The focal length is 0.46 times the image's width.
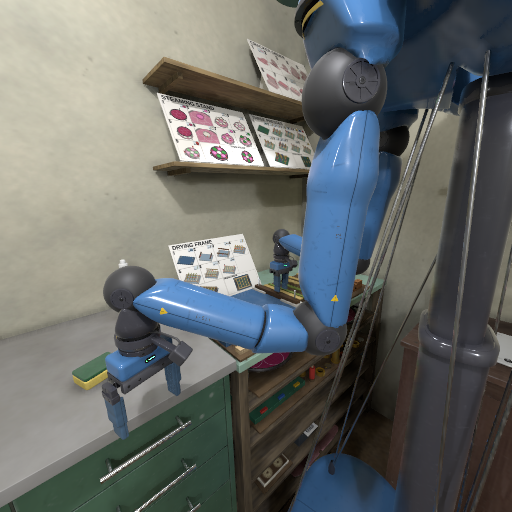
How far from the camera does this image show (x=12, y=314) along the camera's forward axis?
2.754ft

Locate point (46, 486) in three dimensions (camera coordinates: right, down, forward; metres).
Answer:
(-0.403, 0.443, 0.478)

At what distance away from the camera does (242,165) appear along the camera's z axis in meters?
1.083

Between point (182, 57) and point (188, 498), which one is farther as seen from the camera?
point (182, 57)

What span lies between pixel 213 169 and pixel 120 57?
1.639 ft

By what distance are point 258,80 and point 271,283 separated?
3.555 feet

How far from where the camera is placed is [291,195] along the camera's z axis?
1643mm

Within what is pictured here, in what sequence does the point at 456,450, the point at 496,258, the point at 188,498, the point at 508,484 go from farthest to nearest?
the point at 508,484 > the point at 188,498 > the point at 456,450 > the point at 496,258

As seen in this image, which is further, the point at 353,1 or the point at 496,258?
the point at 496,258

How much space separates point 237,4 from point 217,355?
5.042ft

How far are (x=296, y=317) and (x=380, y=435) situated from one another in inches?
59.18

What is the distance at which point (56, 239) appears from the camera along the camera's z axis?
2.892ft

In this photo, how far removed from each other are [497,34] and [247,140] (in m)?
0.971

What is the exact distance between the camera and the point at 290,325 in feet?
1.312

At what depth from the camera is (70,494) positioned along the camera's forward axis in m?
0.510

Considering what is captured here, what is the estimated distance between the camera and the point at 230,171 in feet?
3.902

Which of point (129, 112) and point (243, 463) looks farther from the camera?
point (129, 112)

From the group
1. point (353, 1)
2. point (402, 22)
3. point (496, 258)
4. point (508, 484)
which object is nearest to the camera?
point (353, 1)

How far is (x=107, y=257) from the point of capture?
0.997m

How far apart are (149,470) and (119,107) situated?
1.165m

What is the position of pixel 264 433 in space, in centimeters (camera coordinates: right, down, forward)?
(3.0, 63.1, 88.5)

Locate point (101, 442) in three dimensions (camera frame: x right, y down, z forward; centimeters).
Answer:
(-30.6, 36.9, 49.3)

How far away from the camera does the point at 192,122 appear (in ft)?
3.317
